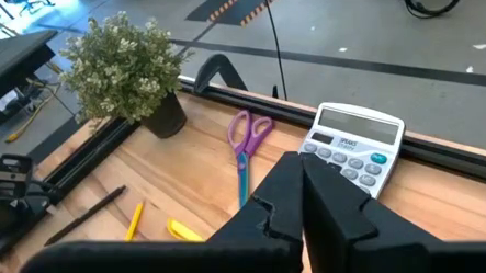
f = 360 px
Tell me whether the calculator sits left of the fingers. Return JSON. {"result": false}
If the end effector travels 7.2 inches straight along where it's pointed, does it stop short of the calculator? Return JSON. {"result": true}
